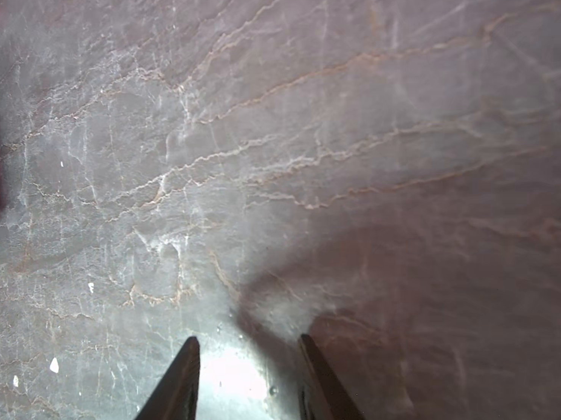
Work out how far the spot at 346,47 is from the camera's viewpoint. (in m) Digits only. 0.101
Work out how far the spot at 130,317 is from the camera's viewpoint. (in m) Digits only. 0.127
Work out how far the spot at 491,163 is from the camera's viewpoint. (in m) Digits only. 0.087
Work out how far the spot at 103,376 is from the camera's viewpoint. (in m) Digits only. 0.130
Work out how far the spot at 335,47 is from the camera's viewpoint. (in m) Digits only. 0.102
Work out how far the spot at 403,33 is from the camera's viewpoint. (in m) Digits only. 0.096
